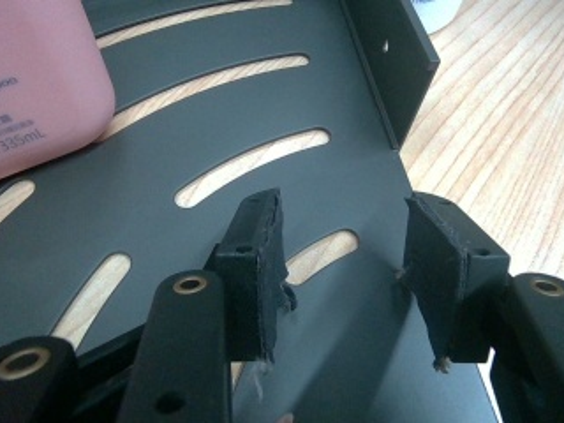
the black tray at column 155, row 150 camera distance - 5.1 in.
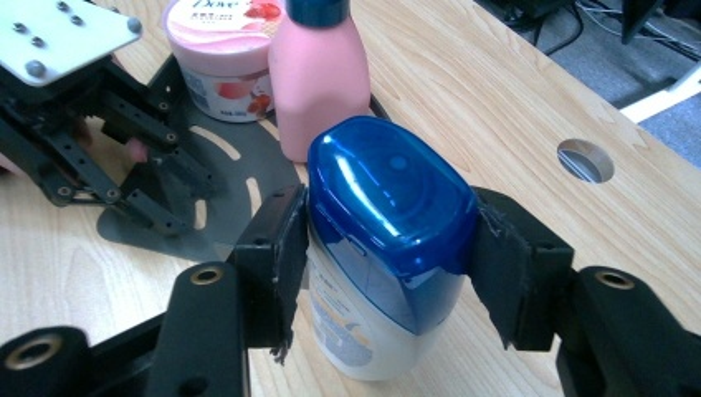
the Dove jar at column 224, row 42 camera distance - 10.1 in.
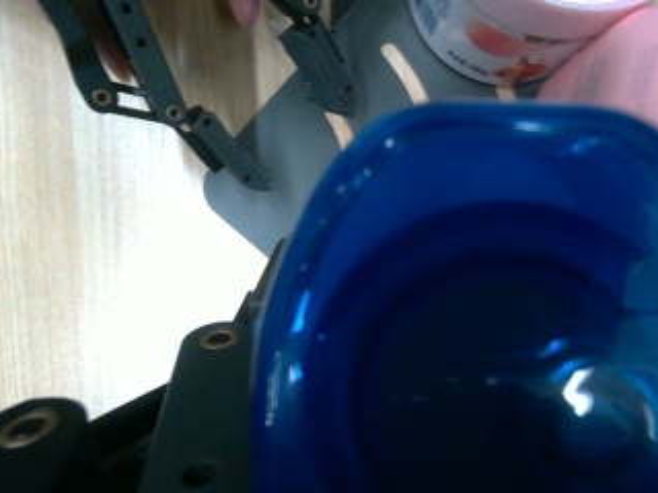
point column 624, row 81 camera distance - 5.1 in.
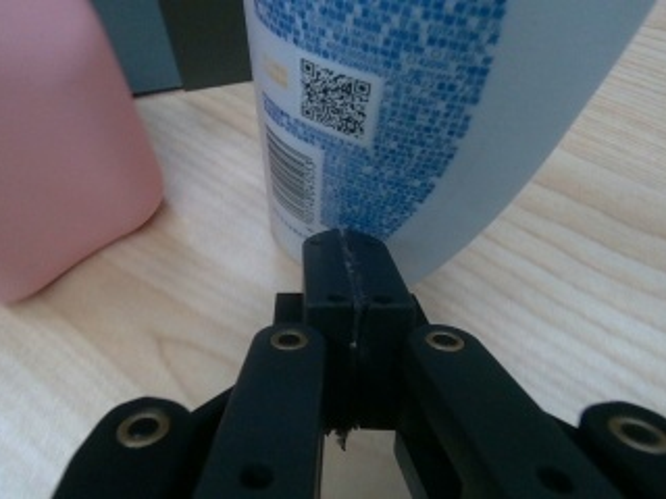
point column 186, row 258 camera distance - 5.3 in.
